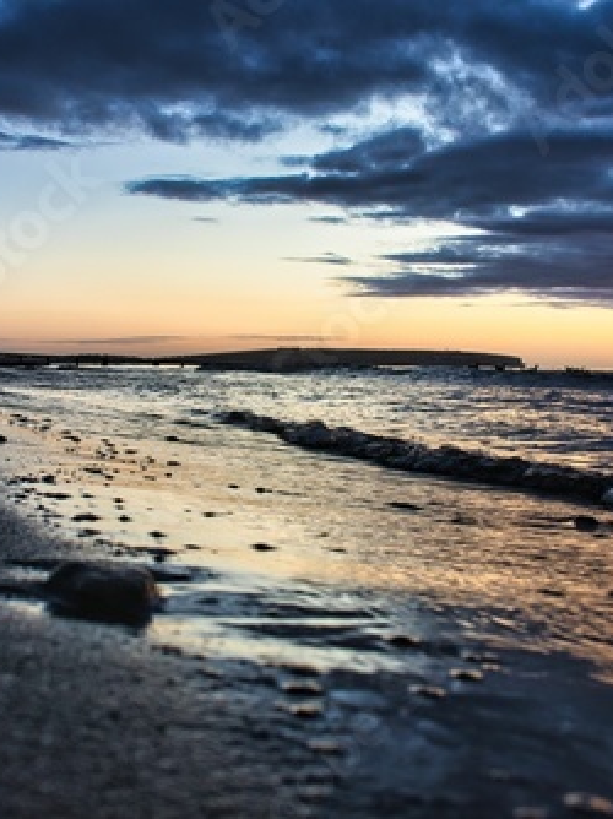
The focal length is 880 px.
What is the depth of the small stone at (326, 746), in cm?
314.5
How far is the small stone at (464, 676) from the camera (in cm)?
407.6
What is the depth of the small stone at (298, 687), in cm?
373.8
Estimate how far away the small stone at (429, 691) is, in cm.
383.8
